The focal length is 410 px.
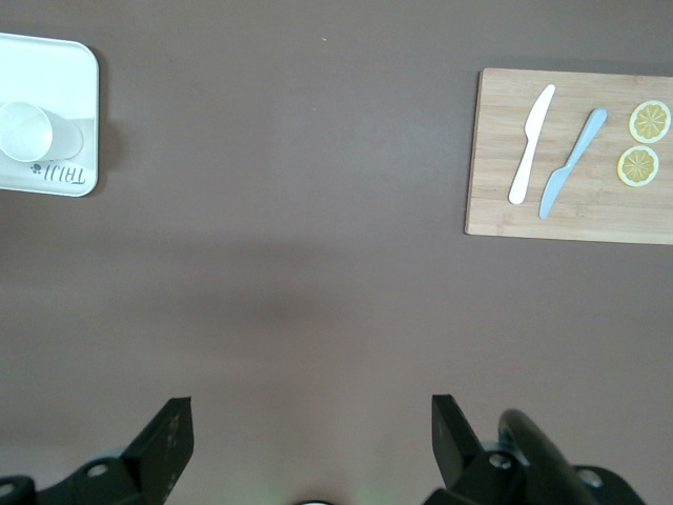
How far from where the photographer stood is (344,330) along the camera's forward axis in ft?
2.127

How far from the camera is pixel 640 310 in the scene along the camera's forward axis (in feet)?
2.099

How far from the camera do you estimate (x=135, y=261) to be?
24.89 inches

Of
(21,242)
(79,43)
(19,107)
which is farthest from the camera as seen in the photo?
(21,242)

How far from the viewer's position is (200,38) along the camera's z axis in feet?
1.901

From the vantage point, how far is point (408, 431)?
2.218ft

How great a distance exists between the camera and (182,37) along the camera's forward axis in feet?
1.901

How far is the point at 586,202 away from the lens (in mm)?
601

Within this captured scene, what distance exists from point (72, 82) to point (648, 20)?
2.719ft

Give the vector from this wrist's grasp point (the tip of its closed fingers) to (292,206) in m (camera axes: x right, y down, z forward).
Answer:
(-0.059, -0.132, 0.454)

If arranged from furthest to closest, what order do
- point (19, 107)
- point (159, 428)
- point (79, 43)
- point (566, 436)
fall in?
point (566, 436) > point (79, 43) > point (19, 107) > point (159, 428)

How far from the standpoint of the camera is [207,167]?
60.9 centimetres

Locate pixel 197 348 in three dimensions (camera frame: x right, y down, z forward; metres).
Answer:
(-0.229, 0.153, 0.655)

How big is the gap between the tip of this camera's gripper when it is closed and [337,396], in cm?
53.1

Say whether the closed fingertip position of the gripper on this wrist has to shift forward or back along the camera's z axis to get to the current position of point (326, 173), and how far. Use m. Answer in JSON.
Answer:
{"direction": "forward", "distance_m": 0.445}

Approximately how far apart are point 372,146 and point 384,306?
0.246m

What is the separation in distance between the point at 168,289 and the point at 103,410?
243 millimetres

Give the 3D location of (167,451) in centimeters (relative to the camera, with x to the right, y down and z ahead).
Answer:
(-5.4, 6.2, 12.8)

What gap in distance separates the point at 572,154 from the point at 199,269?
1.918 feet

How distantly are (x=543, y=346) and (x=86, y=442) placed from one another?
2.544 feet

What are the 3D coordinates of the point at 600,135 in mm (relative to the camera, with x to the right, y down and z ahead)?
(380, -172, 584)

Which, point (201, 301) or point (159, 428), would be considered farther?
point (201, 301)

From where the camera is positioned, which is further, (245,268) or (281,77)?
(245,268)

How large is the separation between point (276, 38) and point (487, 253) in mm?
445

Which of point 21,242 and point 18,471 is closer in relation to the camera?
point 21,242

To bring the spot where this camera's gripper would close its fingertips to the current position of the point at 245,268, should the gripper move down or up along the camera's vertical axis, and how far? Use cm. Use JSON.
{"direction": "up", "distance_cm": 3.7}

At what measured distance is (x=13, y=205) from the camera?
2.031 feet
